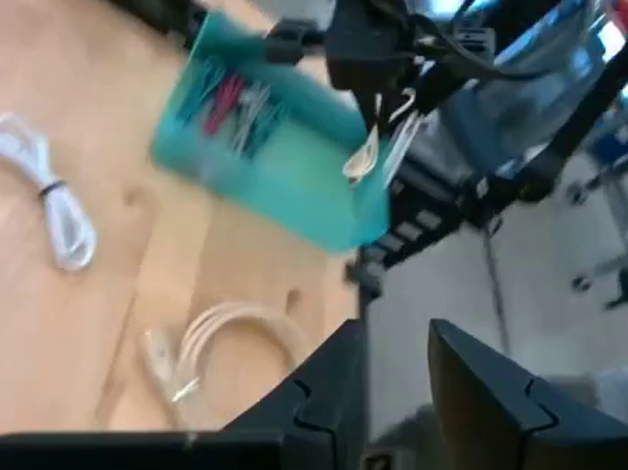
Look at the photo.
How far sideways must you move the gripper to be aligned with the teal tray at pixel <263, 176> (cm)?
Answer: left: 9.7cm
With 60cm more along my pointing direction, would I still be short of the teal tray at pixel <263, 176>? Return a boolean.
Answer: false
